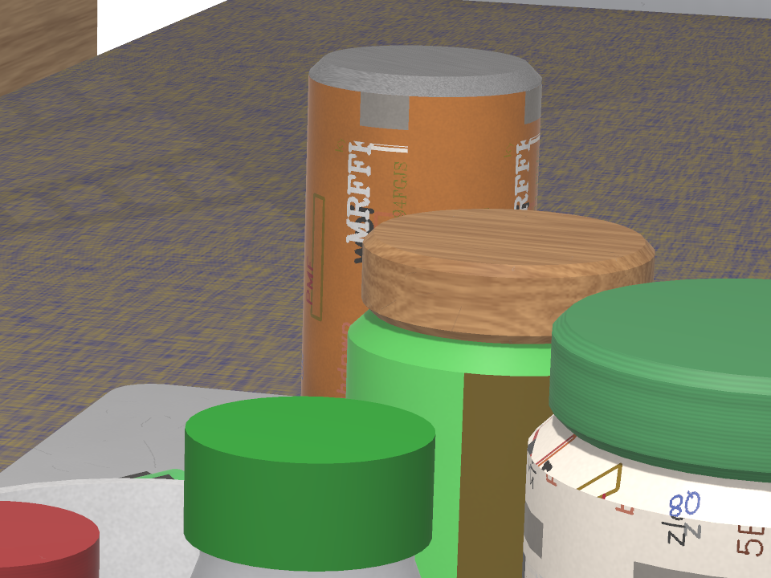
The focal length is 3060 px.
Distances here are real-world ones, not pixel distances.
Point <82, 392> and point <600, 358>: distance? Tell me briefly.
Somewhere around 557 millimeters.
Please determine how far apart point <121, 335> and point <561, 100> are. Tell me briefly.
Roughly 557 millimeters.
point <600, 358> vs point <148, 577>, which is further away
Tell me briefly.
Point <148, 577> is further away.
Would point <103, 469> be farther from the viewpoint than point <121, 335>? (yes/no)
no
